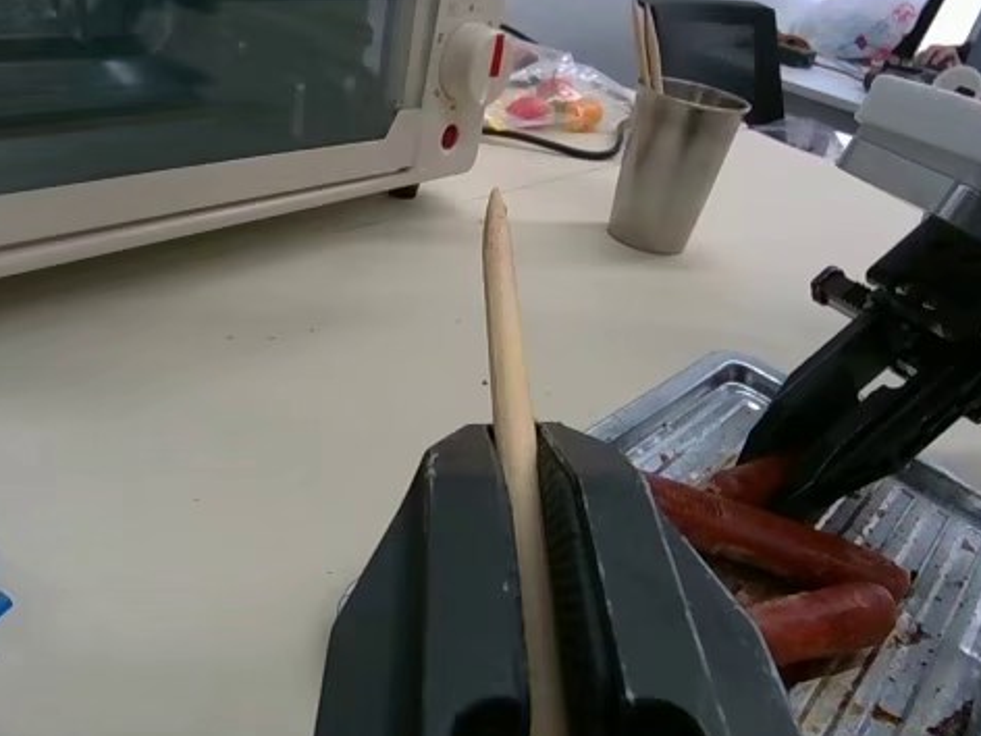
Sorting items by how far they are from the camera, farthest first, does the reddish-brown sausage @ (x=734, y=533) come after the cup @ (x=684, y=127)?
yes

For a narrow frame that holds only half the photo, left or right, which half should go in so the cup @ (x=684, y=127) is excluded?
left

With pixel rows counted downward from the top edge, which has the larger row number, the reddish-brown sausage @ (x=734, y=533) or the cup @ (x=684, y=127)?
the reddish-brown sausage

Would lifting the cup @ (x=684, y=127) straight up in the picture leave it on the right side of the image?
yes

